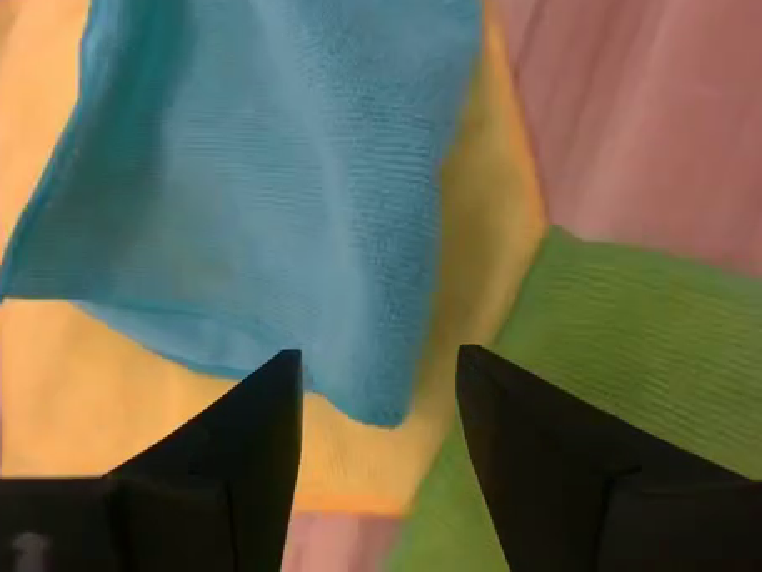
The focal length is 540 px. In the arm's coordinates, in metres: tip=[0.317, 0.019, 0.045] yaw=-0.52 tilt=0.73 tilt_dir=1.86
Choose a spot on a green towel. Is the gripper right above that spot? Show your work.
Green towel: at (697, 349)
Spot straight below the gripper: (469, 365)
Offset right in the picture ≈ 0.056 m
Offset up in the picture ≈ 0.005 m
Picture right, in the arm's axes = (cos(yaw), sin(yaw)) = (cos(-0.52), sin(-0.52)) = (0.868, -0.497)
Picture up, in the arm's axes = (-sin(yaw), cos(yaw)) = (0.497, 0.868)
Move = offset right × picture right + offset up × picture up = 0.056 × (0.868, -0.497) + 0.005 × (0.497, 0.868) = (0.051, -0.023) m
Goal = tip + move = (0.317, 0.019) + (0.051, -0.023) = (0.368, -0.004) m
Length of the move = √(0.051² + (-0.023)²) = 0.056 m
Lined up (within 0.02 m)? 0.056 ≥ 0.02, so no
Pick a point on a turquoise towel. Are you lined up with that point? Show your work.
Turquoise towel: at (227, 222)
Spot straight below the gripper: (469, 365)
Offset right in the picture ≈ -0.088 m
Offset up in the picture ≈ 0.052 m
Picture right, in the arm's axes = (cos(yaw), sin(yaw)) = (cos(-0.52), sin(-0.52)) = (0.868, -0.497)
Picture up, in the arm's axes = (-sin(yaw), cos(yaw)) = (0.497, 0.868)
Move = offset right × picture right + offset up × picture up = -0.088 × (0.868, -0.497) + 0.052 × (0.497, 0.868) = (-0.051, 0.089) m
Goal = tip + move = (0.317, 0.019) + (-0.051, 0.089) = (0.266, 0.108) m
Length of the move = √((-0.051)² + 0.089²) = 0.103 m
Lined up (within 0.02 m)? 0.103 ≥ 0.02, so no
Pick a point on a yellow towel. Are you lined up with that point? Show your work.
Yellow towel: at (97, 396)
Spot straight below the gripper: (469, 365)
Offset right in the picture ≈ -0.180 m
Offset up in the picture ≈ -0.017 m
Picture right, in the arm's axes = (cos(yaw), sin(yaw)) = (cos(-0.52), sin(-0.52)) = (0.868, -0.497)
Picture up, in the arm's axes = (-sin(yaw), cos(yaw)) = (0.497, 0.868)
Move = offset right × picture right + offset up × picture up = -0.180 × (0.868, -0.497) + (-0.017) × (0.497, 0.868) = (-0.165, 0.075) m
Goal = tip + move = (0.317, 0.019) + (-0.165, 0.075) = (0.152, 0.094) m
Length of the move = √((-0.165)² + 0.075²) = 0.181 m
Lined up (within 0.02 m)? 0.181 ≥ 0.02, so no
